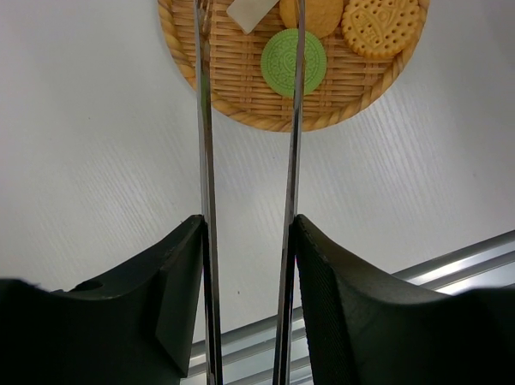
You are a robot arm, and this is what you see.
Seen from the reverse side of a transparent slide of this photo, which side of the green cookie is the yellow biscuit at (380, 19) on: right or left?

left

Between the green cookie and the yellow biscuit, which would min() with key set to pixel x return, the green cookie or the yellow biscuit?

the green cookie

